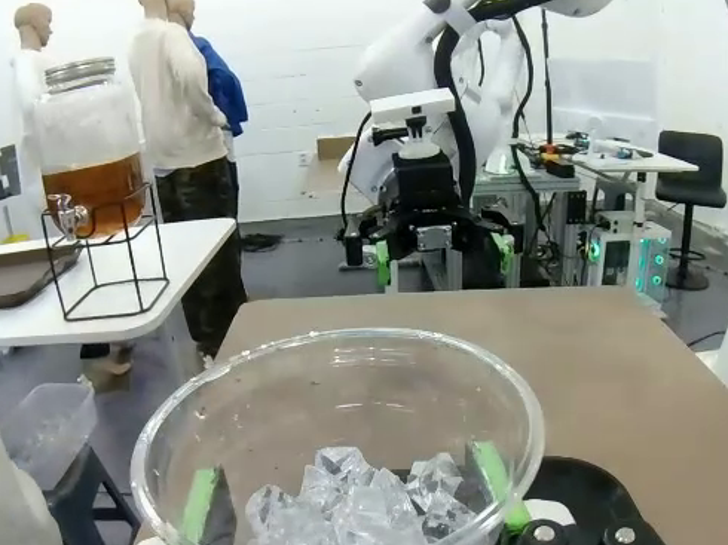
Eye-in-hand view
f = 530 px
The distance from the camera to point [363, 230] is 0.5 m.
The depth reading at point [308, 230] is 4.3 m.
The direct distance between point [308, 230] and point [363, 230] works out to 3.9 m.
